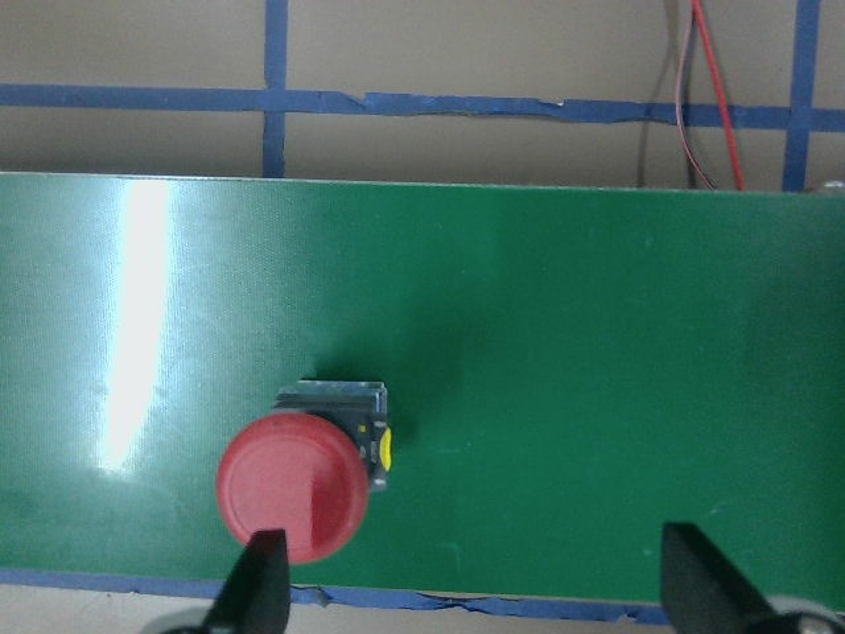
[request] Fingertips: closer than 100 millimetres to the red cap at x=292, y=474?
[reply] Yes.
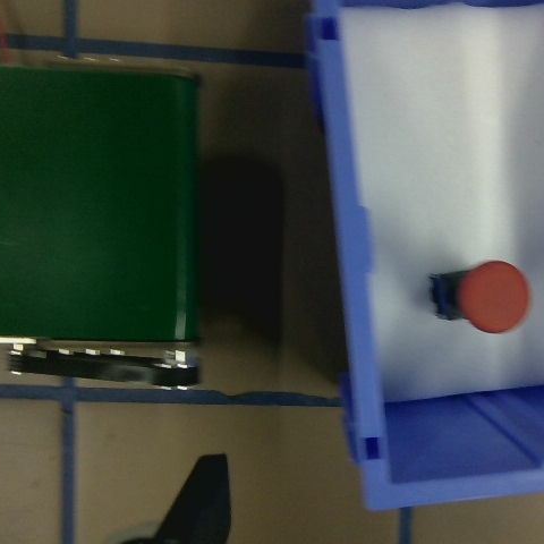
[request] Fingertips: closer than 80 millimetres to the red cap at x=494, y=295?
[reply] No.
